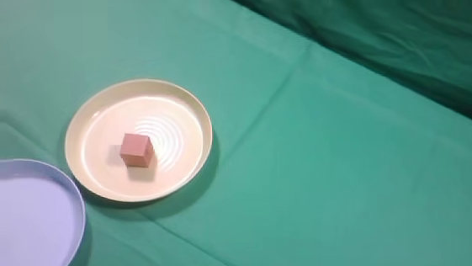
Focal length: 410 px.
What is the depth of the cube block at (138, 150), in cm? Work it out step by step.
Real size ≈ 4.2 cm
Edges: (120, 148), (154, 153)
Size in the image = sqrt((154 - 120)^2 + (153 - 148)^2) = 34 px
Distance = focal length * real size / size in the image = 410 * 4.2 / 34 = 50.6 cm
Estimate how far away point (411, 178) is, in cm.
56.2
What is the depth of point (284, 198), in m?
0.544
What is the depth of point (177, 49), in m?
0.664
